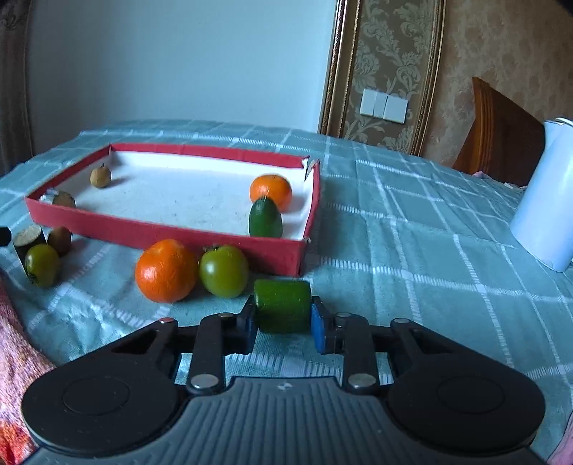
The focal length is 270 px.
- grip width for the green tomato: 0.033 meters
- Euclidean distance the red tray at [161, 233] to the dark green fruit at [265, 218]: 0.086 meters
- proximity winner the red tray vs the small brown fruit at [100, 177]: The red tray
